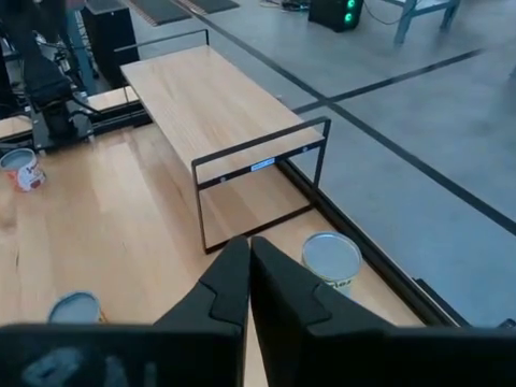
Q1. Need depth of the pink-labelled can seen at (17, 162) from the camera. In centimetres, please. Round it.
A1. Seen from the camera, the pink-labelled can seen at (17, 162) lies at a depth of 64 centimetres.

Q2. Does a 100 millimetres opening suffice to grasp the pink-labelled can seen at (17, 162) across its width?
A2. Yep

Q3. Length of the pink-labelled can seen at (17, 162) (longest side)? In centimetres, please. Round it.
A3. The true length of the pink-labelled can seen at (17, 162), not its pixel size, is 8 centimetres.

